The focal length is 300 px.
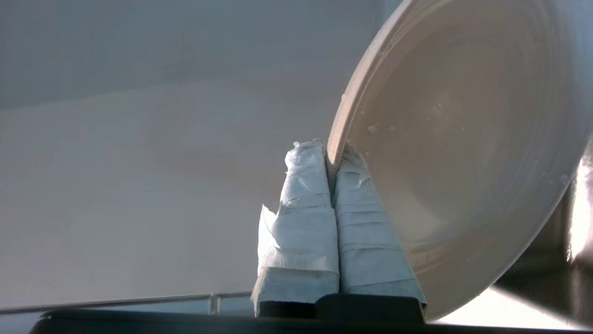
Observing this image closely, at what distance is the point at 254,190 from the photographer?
54.4 cm

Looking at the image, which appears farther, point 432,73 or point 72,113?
point 72,113

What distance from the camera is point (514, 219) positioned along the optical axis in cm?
19.1

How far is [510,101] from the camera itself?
17.6 centimetres

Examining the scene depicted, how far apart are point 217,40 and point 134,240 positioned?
14.35 inches

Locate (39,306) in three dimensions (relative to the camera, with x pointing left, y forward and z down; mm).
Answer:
(419, 487, 225)

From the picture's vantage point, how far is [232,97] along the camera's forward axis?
0.512 m

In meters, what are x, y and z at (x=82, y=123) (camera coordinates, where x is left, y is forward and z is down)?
(0.339, 0.474, -0.072)

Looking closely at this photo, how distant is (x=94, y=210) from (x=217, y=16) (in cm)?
37.8

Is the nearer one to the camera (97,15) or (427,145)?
(427,145)

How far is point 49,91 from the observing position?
0.465 metres

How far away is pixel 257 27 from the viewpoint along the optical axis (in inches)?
20.08

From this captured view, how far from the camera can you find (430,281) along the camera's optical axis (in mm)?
179

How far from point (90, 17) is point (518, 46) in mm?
562

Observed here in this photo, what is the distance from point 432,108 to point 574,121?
9.4cm

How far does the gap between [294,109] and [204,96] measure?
159 mm

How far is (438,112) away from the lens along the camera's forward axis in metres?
0.164

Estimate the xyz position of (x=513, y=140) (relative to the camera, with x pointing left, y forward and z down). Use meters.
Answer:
(-0.138, 0.187, -0.018)

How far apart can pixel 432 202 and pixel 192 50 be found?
17.77 inches

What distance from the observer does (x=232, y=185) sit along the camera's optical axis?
530 millimetres

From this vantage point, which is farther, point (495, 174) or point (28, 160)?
point (28, 160)
